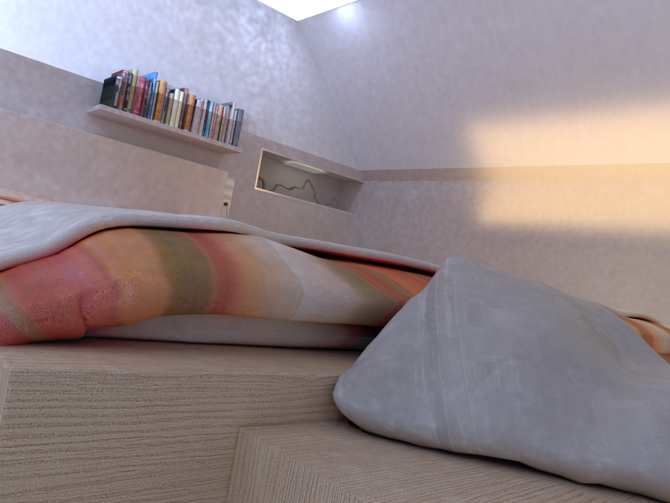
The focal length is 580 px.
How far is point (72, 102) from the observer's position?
10.7 feet

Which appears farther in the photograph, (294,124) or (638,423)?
(294,124)

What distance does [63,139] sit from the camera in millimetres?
3165

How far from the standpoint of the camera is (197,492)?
21.6 inches

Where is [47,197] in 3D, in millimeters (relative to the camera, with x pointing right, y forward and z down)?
(-1555, 3138, -292)

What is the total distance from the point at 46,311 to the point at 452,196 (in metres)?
3.74

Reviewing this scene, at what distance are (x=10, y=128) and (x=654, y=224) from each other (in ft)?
11.1

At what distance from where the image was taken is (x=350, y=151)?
4.66 meters

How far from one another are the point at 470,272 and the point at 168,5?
3310 millimetres

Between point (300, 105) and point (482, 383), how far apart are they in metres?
3.90

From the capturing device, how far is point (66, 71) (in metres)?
3.24

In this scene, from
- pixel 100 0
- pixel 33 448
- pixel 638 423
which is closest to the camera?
pixel 33 448

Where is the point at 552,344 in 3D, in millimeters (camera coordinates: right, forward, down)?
(251, 669, 108)

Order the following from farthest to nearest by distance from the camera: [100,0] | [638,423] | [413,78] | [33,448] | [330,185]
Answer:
1. [330,185]
2. [413,78]
3. [100,0]
4. [638,423]
5. [33,448]

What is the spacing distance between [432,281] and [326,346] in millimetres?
194

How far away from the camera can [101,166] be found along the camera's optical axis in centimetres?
331

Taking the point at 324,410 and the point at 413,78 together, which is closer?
the point at 324,410

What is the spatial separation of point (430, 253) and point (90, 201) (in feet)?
7.41

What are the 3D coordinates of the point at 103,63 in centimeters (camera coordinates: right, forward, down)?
(-134, 336, -109)

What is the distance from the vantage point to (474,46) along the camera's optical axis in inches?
132

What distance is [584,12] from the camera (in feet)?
9.28

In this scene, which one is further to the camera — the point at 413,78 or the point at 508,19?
the point at 413,78

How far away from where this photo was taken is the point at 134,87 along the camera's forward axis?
3.32 m
